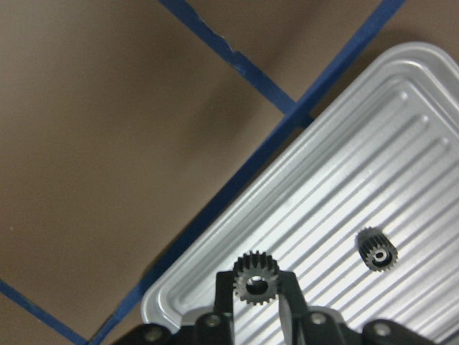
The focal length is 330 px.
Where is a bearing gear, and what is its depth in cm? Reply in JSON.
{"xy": [255, 269], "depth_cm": 14.9}
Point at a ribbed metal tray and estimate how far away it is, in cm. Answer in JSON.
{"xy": [375, 163], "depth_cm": 20.9}
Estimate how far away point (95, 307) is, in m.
0.259
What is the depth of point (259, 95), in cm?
20.7
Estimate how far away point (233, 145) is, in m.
0.216
